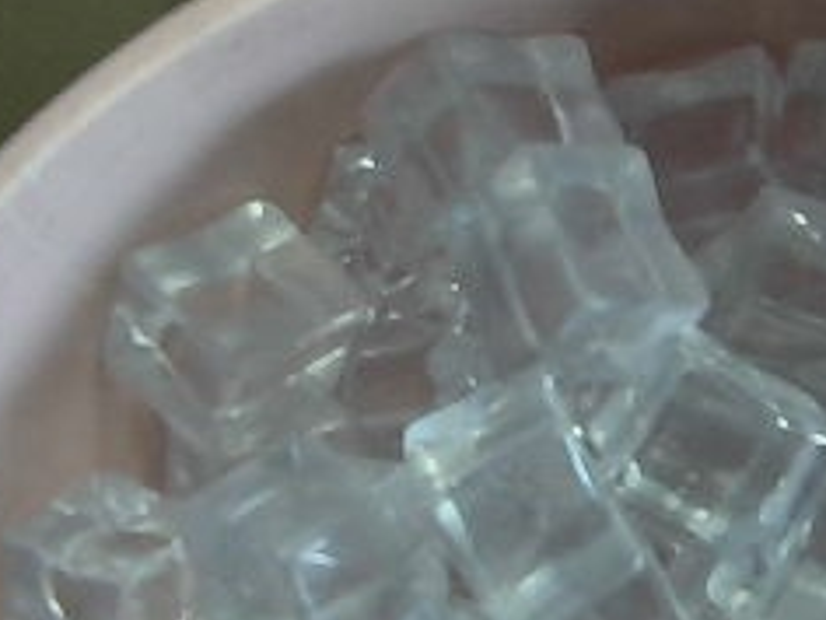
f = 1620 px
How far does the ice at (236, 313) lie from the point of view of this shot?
Around 205 millimetres.
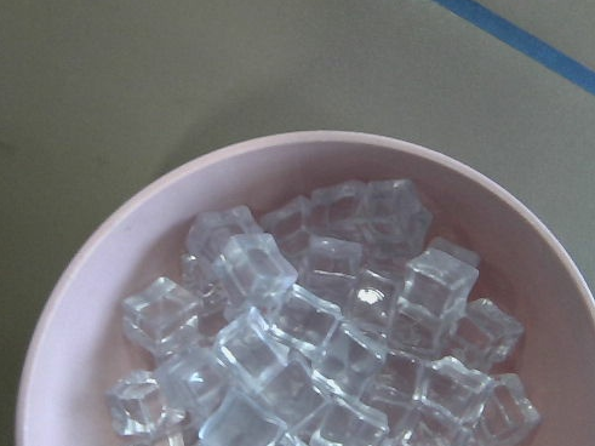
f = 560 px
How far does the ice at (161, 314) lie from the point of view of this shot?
Around 232 millimetres.
